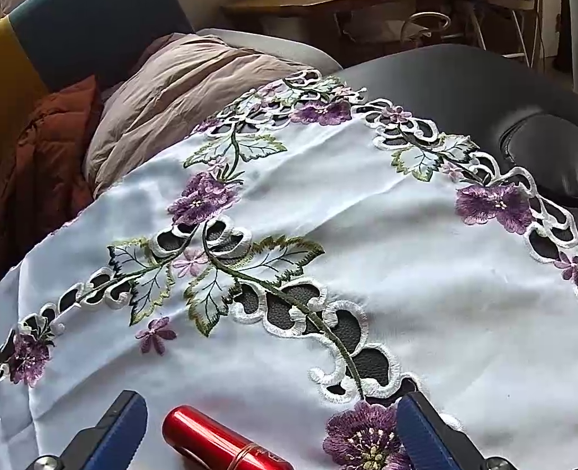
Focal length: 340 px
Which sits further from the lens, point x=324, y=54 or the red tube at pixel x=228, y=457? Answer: point x=324, y=54
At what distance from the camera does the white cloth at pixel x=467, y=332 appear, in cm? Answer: 16.2 cm
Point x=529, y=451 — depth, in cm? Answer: 11.0 cm
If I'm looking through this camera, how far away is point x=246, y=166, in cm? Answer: 29.8 cm
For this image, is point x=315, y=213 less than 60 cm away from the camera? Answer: yes
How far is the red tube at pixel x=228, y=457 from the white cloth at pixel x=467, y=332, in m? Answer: 0.139 m
